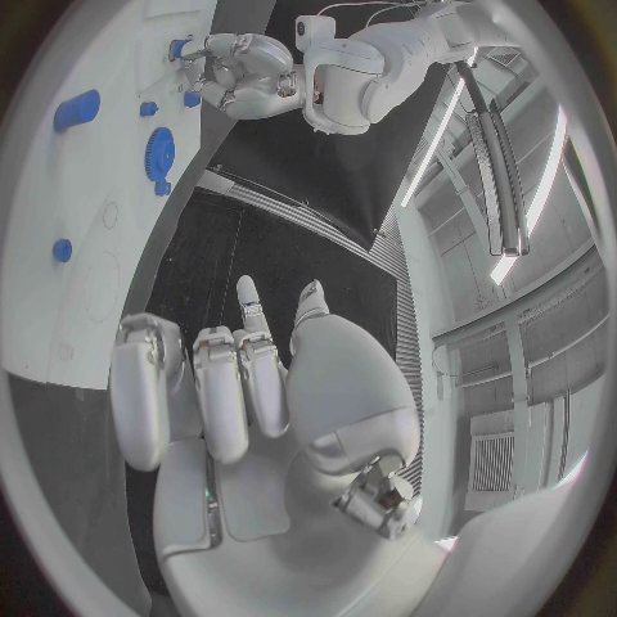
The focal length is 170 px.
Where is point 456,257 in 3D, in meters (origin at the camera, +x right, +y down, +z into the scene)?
(2.137, -0.564, 1.801)

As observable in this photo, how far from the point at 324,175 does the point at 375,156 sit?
1.157ft

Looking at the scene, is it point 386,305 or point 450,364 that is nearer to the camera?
point 386,305

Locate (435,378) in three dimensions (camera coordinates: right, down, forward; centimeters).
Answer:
(133.6, 56.7, 139.6)

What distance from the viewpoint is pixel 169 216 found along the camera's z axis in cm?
24.0

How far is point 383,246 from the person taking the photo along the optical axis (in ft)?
4.506

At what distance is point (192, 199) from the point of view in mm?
667

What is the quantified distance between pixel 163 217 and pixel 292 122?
862 mm

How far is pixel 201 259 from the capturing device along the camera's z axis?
0.671 meters

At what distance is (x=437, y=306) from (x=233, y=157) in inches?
90.41

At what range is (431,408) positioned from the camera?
1.281m

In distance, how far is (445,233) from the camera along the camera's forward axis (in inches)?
77.07

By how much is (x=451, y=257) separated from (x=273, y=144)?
2.522 metres

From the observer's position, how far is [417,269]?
164.4 cm

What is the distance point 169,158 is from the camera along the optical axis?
0.159 m

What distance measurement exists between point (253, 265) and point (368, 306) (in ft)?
2.351

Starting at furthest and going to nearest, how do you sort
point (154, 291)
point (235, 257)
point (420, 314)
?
point (420, 314) > point (235, 257) > point (154, 291)

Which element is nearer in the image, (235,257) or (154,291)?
(154,291)

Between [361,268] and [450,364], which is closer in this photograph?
[361,268]

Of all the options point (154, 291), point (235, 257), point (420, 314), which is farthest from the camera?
point (420, 314)

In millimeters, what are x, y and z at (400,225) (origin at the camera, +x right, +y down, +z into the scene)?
(1104, -752, 1696)

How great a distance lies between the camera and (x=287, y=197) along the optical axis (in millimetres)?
974

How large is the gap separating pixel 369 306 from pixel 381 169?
2.411 feet
